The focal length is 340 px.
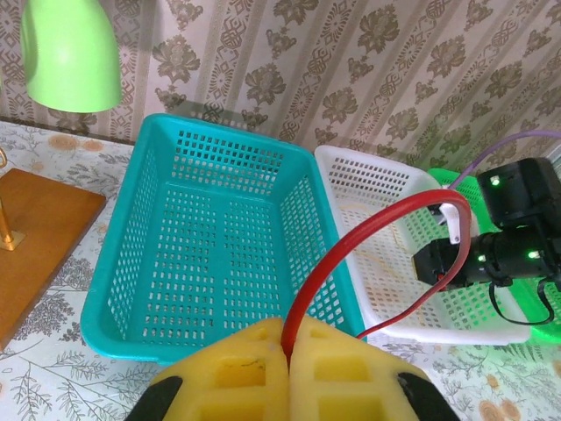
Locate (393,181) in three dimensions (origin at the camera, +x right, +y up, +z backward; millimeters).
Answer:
(212, 58, -659)

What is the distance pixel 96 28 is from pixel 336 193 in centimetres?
45.6

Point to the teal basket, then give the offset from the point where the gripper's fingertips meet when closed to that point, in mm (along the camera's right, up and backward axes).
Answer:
(131, 254), offset (-168, -13, -277)

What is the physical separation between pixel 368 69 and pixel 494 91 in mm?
267

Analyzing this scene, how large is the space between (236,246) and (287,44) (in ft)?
1.036

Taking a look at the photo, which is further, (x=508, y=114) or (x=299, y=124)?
(x=508, y=114)

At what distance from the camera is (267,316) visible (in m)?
0.444

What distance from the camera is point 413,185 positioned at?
671mm

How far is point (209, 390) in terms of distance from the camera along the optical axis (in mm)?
61

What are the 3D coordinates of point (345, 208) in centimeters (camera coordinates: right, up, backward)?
(11.9, 0.5, -65.5)

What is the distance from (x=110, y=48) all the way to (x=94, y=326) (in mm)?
249

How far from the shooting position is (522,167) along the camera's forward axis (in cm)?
35.4

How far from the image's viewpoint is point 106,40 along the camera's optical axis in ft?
1.017

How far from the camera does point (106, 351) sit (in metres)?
0.254

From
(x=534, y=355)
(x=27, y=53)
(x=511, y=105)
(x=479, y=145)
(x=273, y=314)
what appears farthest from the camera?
(x=479, y=145)

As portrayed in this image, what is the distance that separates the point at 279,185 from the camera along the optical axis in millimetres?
579

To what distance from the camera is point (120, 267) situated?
330mm

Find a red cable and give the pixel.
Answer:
[340,249]

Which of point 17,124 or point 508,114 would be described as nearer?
point 17,124
